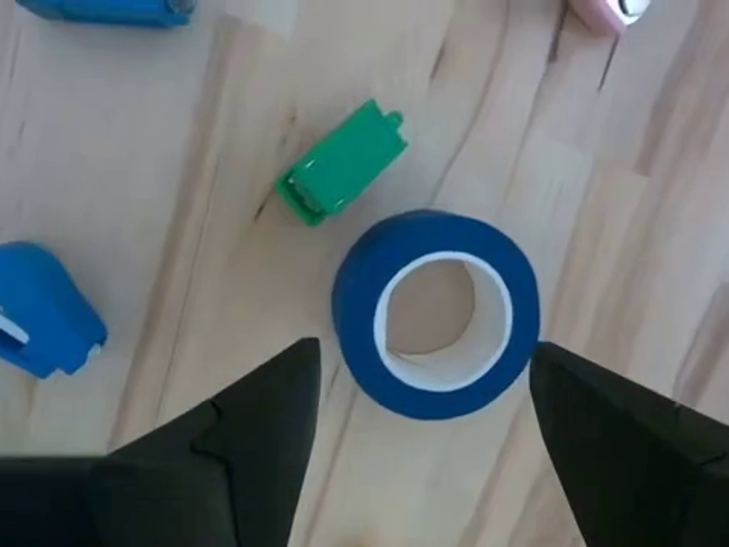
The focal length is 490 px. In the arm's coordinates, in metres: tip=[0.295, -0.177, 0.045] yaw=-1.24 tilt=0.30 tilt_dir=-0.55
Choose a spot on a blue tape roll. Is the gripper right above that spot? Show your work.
Blue tape roll: at (435, 312)
Spot straight below the gripper: (393, 325)
Offset right in the picture ≈ 0.020 m
Offset up in the picture ≈ -0.003 m
Picture right, in the arm's axes = (cos(yaw), sin(yaw)) = (cos(-1.24), sin(-1.24)) = (0.325, -0.946)
Picture up, in the arm's axes = (-sin(yaw), cos(yaw)) = (0.946, 0.325)
Move = offset right × picture right + offset up × picture up = 0.020 × (0.325, -0.946) + (-0.003) × (0.946, 0.325) = (0.004, -0.020) m
New position = tip + move = (0.295, -0.177) + (0.004, -0.020) = (0.299, -0.197) m
Distance to move = √(0.004² + (-0.020)²) = 0.02040 m
Lined up (within 0.02 m)? 0.02040 ≥ 0.02, so no
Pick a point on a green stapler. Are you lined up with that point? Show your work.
Green stapler: at (340, 160)
Spot straight below the gripper: (393, 325)
Offset right in the picture ≈ -0.013 m
Offset up in the picture ≈ 0.045 m
Picture right, in the arm's axes = (cos(yaw), sin(yaw)) = (cos(-1.24), sin(-1.24)) = (0.325, -0.946)
Picture up, in the arm's axes = (-sin(yaw), cos(yaw)) = (0.946, 0.325)
Move = offset right × picture right + offset up × picture up = -0.013 × (0.325, -0.946) + 0.045 × (0.946, 0.325) = (0.038, 0.027) m
New position = tip + move = (0.295, -0.177) + (0.038, 0.027) = (0.333, -0.150) m
Distance to move = √(0.038² + 0.027²) = 0.047 m
Lined up (within 0.02 m)? 0.047 ≥ 0.02, so no
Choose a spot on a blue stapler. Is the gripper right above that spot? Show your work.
Blue stapler: at (14, 312)
Spot straight below the gripper: (393, 325)
Offset right in the picture ≈ -0.097 m
Offset up in the picture ≈ 0.007 m
Picture right, in the arm's axes = (cos(yaw), sin(yaw)) = (cos(-1.24), sin(-1.24)) = (0.325, -0.946)
Picture up, in the arm's axes = (-sin(yaw), cos(yaw)) = (0.946, 0.325)
Move = offset right × picture right + offset up × picture up = -0.097 × (0.325, -0.946) + 0.007 × (0.946, 0.325) = (-0.025, 0.094) m
New position = tip + move = (0.295, -0.177) + (-0.025, 0.094) = (0.270, -0.083) m
Distance to move = √((-0.025)² + 0.094²) = 0.097 m
Lined up (within 0.02 m)? 0.097 ≥ 0.02, so no
